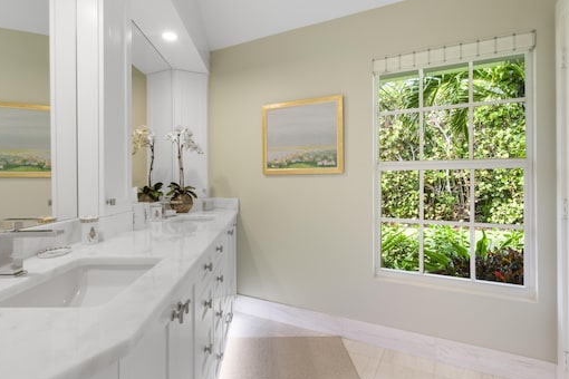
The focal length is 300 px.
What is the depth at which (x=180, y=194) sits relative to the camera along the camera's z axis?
8.22 feet

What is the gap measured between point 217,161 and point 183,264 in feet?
6.44

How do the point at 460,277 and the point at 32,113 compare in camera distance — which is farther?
the point at 460,277

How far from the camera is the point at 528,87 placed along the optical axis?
2.00m

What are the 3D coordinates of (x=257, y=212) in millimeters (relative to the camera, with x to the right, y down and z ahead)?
(-263, 204, 2730)

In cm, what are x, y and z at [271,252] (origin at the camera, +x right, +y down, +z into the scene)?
(-13, 56, 268)

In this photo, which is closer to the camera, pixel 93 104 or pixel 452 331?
pixel 93 104

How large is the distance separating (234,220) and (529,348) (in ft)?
7.06

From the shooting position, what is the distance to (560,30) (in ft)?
5.84

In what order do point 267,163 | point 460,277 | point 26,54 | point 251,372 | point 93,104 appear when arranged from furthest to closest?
point 267,163, point 460,277, point 251,372, point 93,104, point 26,54

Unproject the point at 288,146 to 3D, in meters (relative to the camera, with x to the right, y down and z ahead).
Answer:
(0.02, -0.38, 2.61)

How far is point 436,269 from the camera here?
234 cm

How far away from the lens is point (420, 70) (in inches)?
88.5

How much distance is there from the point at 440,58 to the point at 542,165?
916mm

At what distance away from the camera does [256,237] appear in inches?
108

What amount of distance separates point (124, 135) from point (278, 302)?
73.7 inches

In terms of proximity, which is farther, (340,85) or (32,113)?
(340,85)

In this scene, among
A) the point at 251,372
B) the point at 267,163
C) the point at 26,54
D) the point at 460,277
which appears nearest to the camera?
the point at 26,54

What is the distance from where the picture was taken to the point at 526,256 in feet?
6.69

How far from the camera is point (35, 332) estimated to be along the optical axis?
0.52m

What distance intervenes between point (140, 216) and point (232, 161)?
3.94ft

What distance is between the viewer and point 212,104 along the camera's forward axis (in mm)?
2859

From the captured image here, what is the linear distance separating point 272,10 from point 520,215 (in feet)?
7.70
